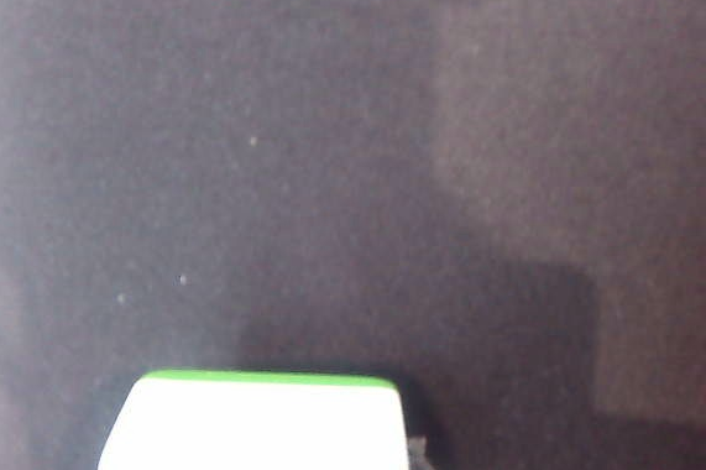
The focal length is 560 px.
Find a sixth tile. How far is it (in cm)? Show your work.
Position in the image: (255, 450)
Edge pixels: (102, 456), (407, 456)
Apparent span = 407 - 102 = 305 px
Physical span ~ 4.4 cm
Distance = focal length * physical span / apparent span = 560 * 4.4 / 305 = 8.1 cm
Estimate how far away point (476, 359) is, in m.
0.108
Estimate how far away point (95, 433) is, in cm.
12.5
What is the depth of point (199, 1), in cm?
11.0
